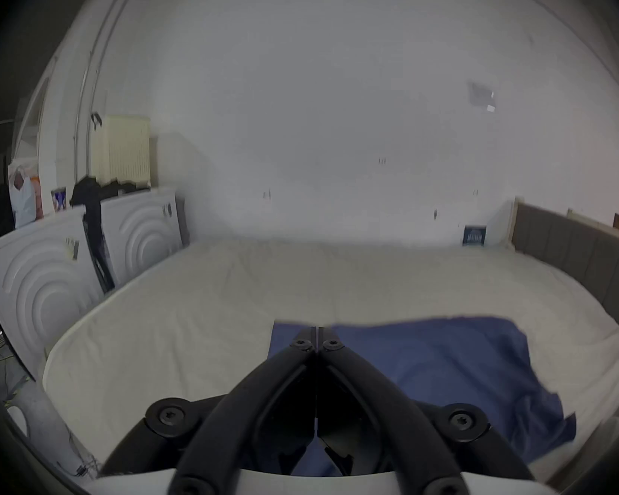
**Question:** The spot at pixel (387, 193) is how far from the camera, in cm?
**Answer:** Estimated at 108.7 centimeters.

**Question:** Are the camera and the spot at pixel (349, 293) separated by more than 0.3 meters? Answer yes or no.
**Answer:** yes

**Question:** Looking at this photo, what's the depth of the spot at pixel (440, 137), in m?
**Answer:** I'd say 0.935 meters.

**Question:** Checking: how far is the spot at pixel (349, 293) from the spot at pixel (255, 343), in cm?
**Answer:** The distance is about 33.4 centimeters.

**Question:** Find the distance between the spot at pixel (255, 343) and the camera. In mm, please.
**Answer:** 456 millimeters.

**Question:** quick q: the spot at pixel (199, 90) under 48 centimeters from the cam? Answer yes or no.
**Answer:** no

